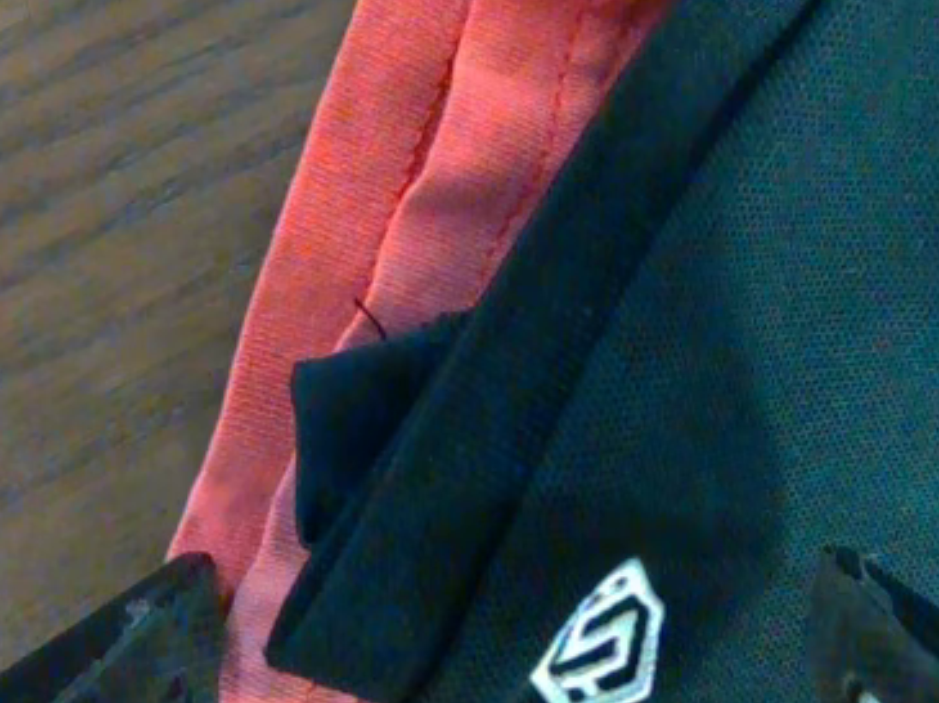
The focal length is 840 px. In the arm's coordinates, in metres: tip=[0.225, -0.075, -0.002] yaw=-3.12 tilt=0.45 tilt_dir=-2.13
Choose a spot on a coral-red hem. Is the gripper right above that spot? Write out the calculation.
Coral-red hem: at (443, 191)
Going straight down, the gripper lands at: (506, 618)
Error right in the image ≈ -0.007 m
Error up in the image ≈ 0.048 m
Image right, in the arm's axes = (cos(yaw), sin(yaw)) = (cos(-3.12), sin(-3.12)) = (-1.000, -0.022)
Image up, in the arm's axes = (-sin(yaw), cos(yaw)) = (0.022, -1.000)
Move = error right × image right + error up × image up = -0.007 × (-1.000, -0.022) + 0.048 × (0.022, -1.000) = (0.008, -0.048) m
Goal = tip + move = (0.225, -0.075) + (0.008, -0.048) = (0.233, -0.123) m
Distance to move = √(0.008² + (-0.048)²) = 0.049 m
Lined up (within 0.02 m)? 0.049 ≥ 0.02, so no
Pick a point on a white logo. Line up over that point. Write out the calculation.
White logo: at (608, 645)
Going straight down, the gripper lands at: (506, 618)
Error right in the image ≈ 0.013 m
Error up in the image ≈ -0.005 m
Image right, in the arm's axes = (cos(yaw), sin(yaw)) = (cos(-3.12), sin(-3.12)) = (-1.000, -0.022)
Image up, in the arm's axes = (-sin(yaw), cos(yaw)) = (0.022, -1.000)
Move = error right × image right + error up × image up = 0.013 × (-1.000, -0.022) + (-0.005) × (0.022, -1.000) = (-0.013, 0.005) m
Goal = tip + move = (0.225, -0.075) + (-0.013, 0.005) = (0.212, -0.070) m
Distance to move = √((-0.013)² + 0.005²) = 0.014 m
Lined up already (within 0.02 m)? 0.014 < 0.02, so yes
